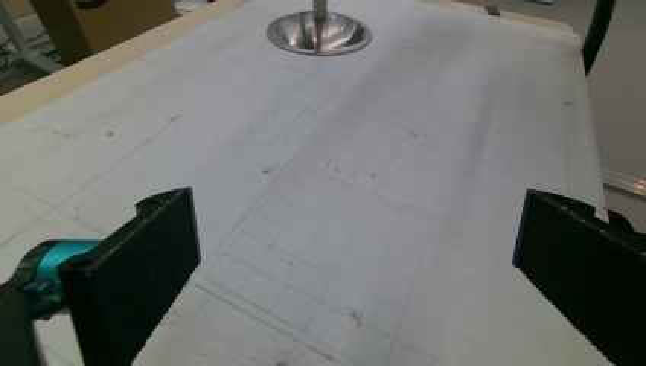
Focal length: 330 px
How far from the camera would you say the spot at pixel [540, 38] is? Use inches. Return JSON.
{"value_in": 19.4}
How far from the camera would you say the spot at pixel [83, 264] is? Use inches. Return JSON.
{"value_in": 2.2}
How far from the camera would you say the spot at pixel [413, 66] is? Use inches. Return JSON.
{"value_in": 16.3}
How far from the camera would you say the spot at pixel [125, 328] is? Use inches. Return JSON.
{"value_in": 2.5}
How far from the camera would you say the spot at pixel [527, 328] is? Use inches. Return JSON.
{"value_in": 7.6}
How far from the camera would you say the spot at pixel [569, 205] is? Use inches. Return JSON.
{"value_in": 2.9}
